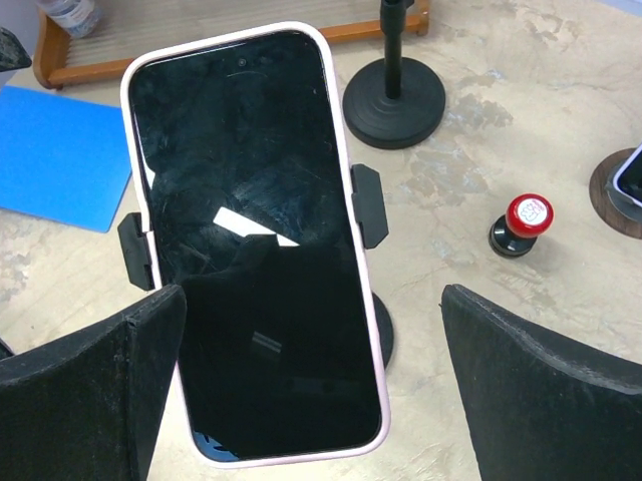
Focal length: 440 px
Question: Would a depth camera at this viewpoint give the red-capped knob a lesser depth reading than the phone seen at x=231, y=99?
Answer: No

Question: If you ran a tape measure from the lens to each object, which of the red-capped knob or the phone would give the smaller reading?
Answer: The phone

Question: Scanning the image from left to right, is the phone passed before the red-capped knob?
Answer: Yes

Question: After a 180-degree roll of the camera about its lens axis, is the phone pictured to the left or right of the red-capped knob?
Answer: Right

